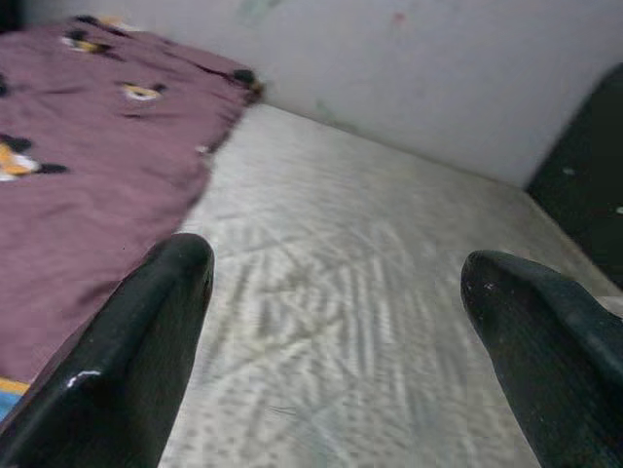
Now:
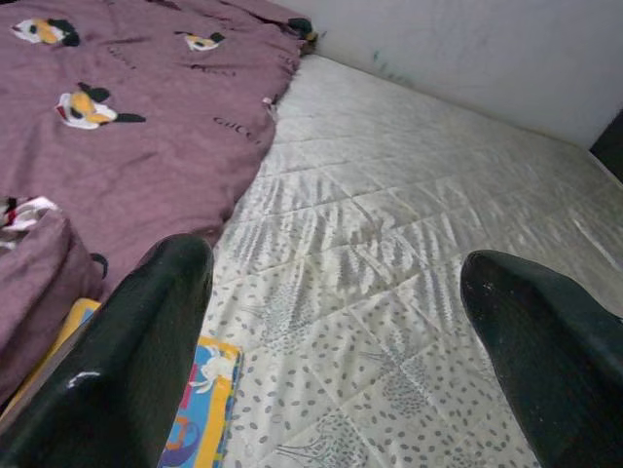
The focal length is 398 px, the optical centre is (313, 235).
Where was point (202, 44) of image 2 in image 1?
[142, 94]
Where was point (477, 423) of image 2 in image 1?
out of view
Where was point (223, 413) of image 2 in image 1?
out of view
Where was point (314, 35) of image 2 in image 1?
[260, 85]
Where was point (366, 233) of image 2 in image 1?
[292, 280]
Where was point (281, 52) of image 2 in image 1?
[224, 101]
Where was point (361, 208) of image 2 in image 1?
[290, 254]
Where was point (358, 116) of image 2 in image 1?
[298, 162]
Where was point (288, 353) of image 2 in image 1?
[191, 412]
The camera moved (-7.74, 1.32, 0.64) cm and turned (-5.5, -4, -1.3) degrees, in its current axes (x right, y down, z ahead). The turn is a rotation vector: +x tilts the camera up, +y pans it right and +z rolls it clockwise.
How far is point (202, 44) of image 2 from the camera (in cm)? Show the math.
Match in image 1: (142, 94)
Lens distortion: small
With the camera's turn undone = (142, 94) rotated by (5.5, 4, 1.3) degrees = (172, 50)
Disparity in x = 172 − 202 = -30 px
Pixels from centre = 172 − 313 = -141 px
Depth = (focal length × move right − pixels from centre × move ahead) / disparity = (398 × (-7.74) − (-141) × 0.64) / (-30) = (-3080.52 − (-90.24)) / (-30) = -2990.28 / (-30) = 99.7 cm
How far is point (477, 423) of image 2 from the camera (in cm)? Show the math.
Match in image 1: out of view, so can't triangulate
Depth ≈ 44.9 cm
